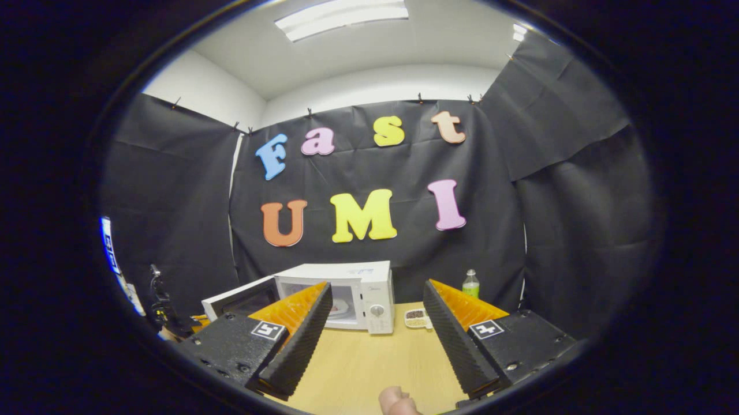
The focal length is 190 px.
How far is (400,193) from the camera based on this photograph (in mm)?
985

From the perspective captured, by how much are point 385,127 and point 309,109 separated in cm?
60.0

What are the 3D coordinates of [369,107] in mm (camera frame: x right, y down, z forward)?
(-15, -825, 1107)

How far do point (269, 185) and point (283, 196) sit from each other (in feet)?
0.491

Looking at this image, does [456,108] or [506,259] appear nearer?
[506,259]

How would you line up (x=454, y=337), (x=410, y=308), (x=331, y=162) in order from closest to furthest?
(x=454, y=337), (x=410, y=308), (x=331, y=162)

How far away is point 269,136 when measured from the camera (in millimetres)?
1131

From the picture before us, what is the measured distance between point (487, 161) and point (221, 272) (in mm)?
1801

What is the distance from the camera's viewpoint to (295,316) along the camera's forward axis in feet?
0.303

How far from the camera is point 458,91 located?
1.290 m

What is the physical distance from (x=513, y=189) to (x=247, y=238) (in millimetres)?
1655

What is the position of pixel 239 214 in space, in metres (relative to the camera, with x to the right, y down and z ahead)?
(-0.895, 0.022, 1.032)

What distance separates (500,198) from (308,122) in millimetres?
1355

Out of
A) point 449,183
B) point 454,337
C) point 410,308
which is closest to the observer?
point 454,337

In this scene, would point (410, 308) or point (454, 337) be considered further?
point (410, 308)

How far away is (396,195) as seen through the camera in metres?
0.987

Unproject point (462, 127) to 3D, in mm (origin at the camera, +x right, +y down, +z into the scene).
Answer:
(590, -613, 976)

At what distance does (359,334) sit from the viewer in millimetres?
508

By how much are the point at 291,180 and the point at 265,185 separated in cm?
19.7

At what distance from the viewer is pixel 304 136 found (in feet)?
3.616

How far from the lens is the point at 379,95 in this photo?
1.399 m

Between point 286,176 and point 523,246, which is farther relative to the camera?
point 286,176

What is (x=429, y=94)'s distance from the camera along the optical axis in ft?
3.618
